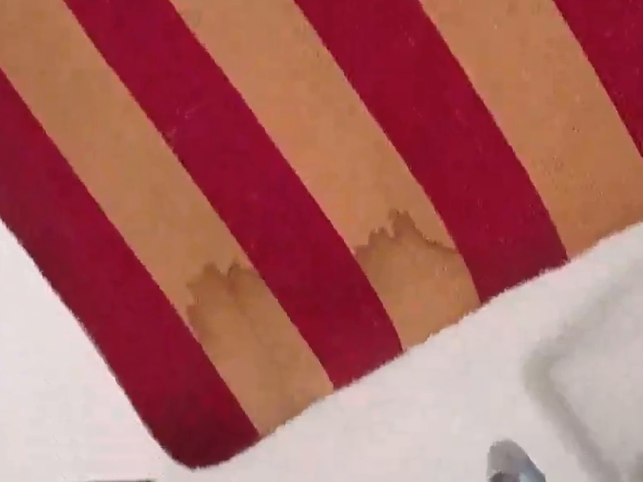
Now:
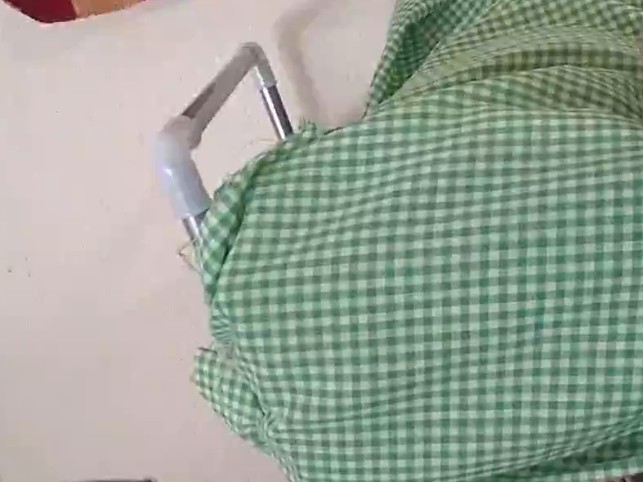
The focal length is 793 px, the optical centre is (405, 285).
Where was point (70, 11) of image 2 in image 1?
[247, 429]
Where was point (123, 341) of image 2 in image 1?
out of view
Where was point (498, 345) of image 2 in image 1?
out of view
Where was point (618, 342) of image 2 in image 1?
out of view
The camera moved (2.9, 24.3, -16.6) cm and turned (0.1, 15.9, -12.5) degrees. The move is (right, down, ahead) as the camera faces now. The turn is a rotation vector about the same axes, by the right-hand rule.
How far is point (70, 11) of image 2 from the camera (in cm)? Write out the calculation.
In image 1: (247, 429)
Lens distortion: too large to triangulate
Depth ≈ 55.4 cm
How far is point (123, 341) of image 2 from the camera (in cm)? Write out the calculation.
In image 1: out of view, so can't triangulate
Depth ≈ 68.4 cm
